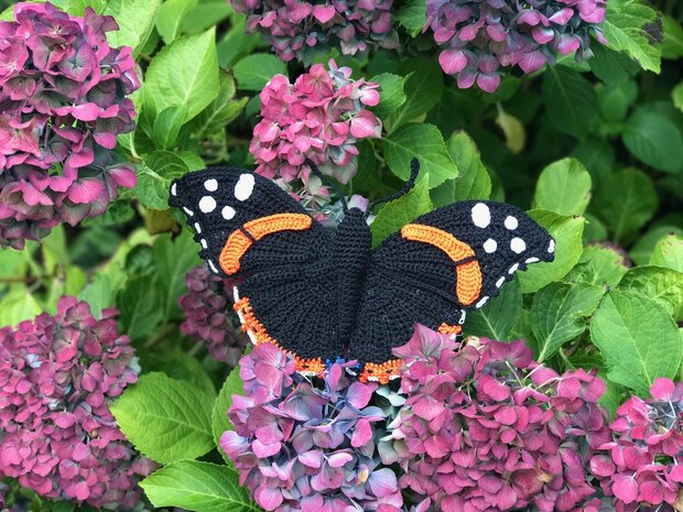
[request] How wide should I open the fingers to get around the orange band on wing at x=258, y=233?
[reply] That'd be about 0.016 meters.
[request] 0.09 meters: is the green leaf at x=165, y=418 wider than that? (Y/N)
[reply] N
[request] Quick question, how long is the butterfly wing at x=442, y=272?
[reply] Best guess, 0.162 meters.
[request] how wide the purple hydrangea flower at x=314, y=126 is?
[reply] Around 0.116 meters, I'd say.
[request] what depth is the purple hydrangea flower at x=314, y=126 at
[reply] About 1.058 meters from the camera.
